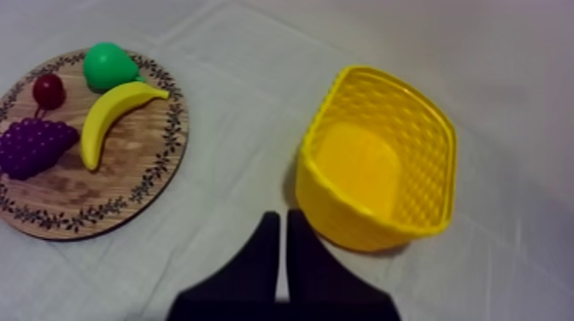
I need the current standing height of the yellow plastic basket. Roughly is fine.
4 inches

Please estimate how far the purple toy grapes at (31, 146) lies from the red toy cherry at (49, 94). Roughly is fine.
4 inches

